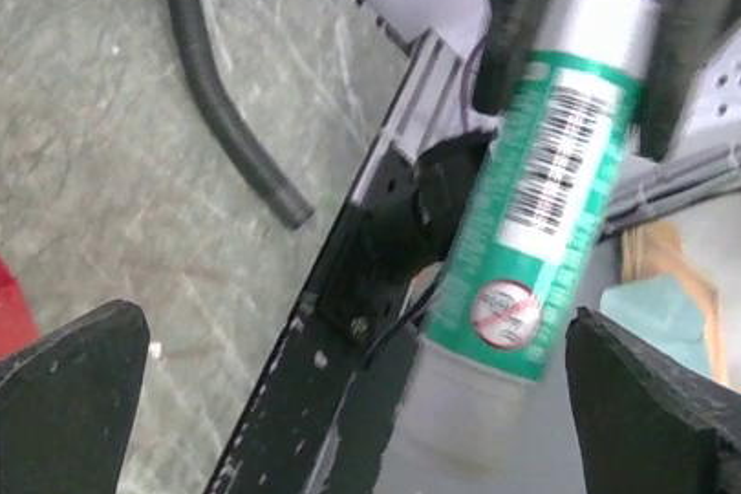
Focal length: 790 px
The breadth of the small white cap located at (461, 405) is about 17 mm.
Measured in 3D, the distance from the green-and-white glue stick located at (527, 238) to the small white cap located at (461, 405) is 26 mm.
